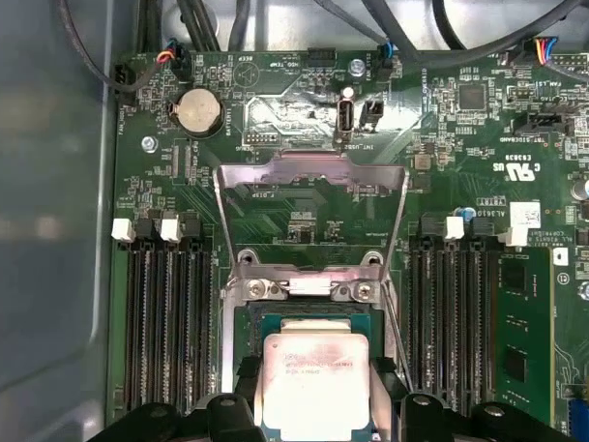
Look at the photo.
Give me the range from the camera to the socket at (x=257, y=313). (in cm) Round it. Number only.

16

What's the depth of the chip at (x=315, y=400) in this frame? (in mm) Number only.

149

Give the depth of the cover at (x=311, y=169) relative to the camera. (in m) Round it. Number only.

0.17

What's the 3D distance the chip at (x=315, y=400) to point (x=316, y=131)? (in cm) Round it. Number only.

11

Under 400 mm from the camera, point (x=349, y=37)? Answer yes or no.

yes

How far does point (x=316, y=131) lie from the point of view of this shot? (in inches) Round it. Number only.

7

